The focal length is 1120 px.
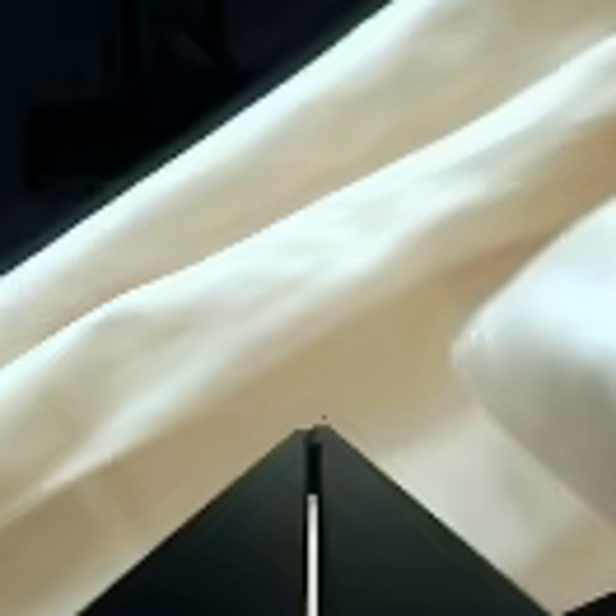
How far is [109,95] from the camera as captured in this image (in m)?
0.267

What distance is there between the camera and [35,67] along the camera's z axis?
26.3 centimetres

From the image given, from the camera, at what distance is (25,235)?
0.276 metres

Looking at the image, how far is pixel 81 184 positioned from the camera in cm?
27.3

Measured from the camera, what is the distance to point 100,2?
0.851 ft

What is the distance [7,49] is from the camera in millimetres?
261

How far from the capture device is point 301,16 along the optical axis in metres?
0.264

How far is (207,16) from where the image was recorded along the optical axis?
0.860ft
